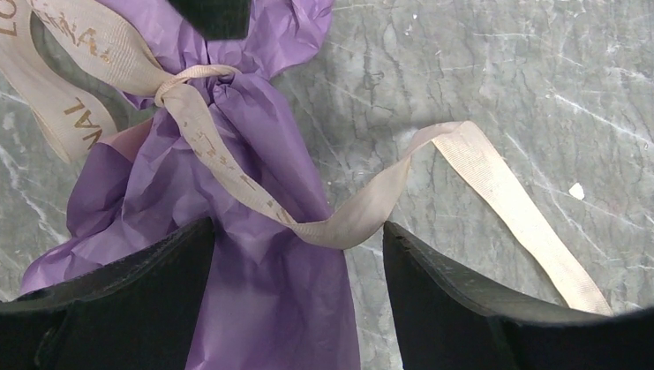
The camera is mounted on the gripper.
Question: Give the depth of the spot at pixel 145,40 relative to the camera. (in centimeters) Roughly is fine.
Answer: 14 centimeters

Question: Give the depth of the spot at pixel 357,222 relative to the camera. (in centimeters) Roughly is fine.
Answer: 13 centimeters

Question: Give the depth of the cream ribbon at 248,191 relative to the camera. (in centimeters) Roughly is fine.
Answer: 12 centimeters

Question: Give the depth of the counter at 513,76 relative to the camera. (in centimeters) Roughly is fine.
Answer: 23 centimeters

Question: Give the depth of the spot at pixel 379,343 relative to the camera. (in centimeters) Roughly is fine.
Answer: 21 centimeters

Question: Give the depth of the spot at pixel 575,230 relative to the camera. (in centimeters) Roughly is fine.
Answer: 23 centimeters

